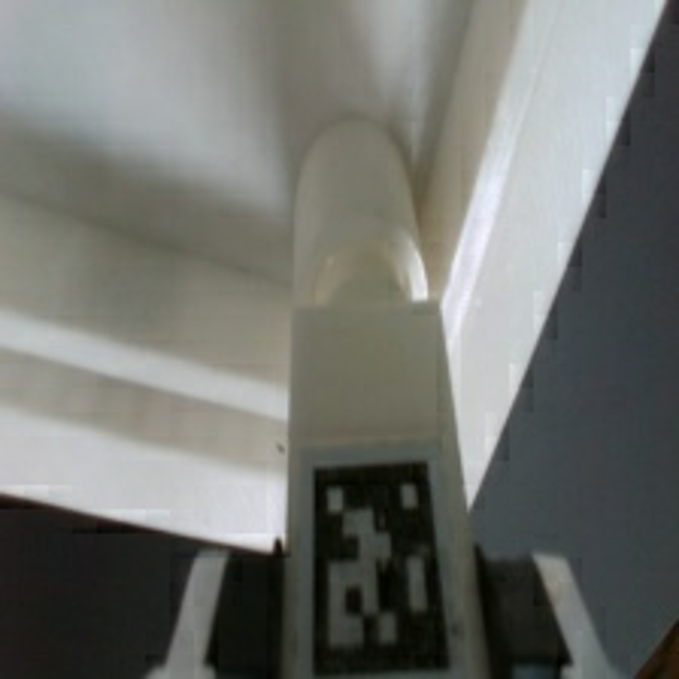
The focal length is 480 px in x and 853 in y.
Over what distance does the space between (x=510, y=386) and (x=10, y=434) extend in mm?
134

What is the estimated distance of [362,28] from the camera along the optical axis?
119mm

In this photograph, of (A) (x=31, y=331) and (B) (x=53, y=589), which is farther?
(B) (x=53, y=589)

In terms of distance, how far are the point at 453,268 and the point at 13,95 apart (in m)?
0.112

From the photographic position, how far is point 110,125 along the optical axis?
0.125m

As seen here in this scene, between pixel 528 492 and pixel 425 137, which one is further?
pixel 528 492

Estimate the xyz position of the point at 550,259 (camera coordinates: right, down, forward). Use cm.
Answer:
(4.9, -1.0, 11.4)

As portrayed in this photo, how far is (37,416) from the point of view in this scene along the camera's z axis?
126mm

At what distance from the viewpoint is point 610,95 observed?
0.099 m

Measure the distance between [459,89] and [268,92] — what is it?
0.049 m

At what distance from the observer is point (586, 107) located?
10.0 cm

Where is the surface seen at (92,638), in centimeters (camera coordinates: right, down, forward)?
(-11.1, 7.6, 21.2)

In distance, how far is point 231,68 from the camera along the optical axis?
0.121m

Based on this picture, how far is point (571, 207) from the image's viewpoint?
0.109 metres

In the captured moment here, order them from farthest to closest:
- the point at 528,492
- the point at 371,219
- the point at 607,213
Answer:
the point at 528,492
the point at 607,213
the point at 371,219

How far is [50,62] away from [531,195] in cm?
11.7

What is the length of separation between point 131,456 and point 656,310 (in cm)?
16.7

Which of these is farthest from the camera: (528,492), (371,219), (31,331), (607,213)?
(528,492)

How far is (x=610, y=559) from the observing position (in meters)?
0.212

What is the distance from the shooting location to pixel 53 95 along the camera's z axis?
4.76 inches

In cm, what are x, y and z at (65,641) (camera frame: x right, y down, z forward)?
(-12.3, 7.6, 21.2)

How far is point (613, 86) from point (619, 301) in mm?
74

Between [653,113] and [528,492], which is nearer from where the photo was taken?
[653,113]
